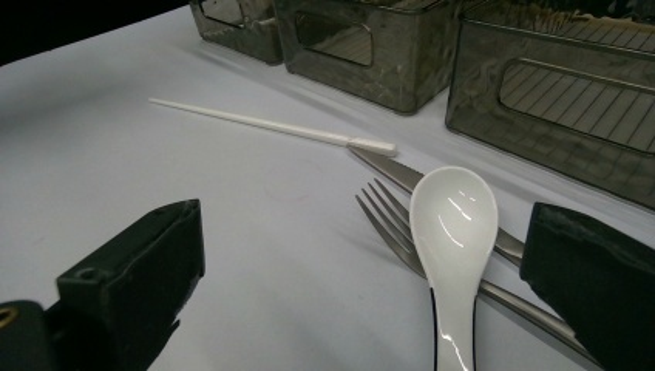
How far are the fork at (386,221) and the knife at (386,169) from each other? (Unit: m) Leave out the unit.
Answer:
0.041
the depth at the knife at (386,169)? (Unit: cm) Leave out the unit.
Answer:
21.4
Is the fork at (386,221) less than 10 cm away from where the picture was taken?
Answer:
no
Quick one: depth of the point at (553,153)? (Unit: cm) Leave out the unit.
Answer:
19.3
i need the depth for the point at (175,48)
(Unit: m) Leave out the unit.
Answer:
0.410
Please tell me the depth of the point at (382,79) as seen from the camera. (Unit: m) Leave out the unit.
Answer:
0.249
